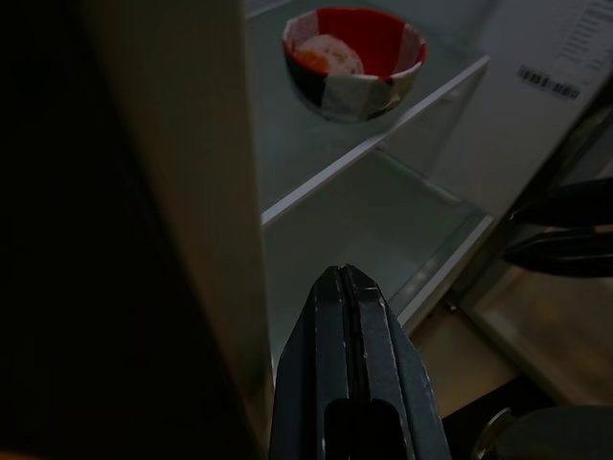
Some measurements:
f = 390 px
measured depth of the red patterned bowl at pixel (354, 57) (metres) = 0.363
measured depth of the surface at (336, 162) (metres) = 0.345
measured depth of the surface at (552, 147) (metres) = 0.496
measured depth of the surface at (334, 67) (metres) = 0.345
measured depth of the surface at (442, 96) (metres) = 0.420
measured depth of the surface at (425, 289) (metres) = 0.533
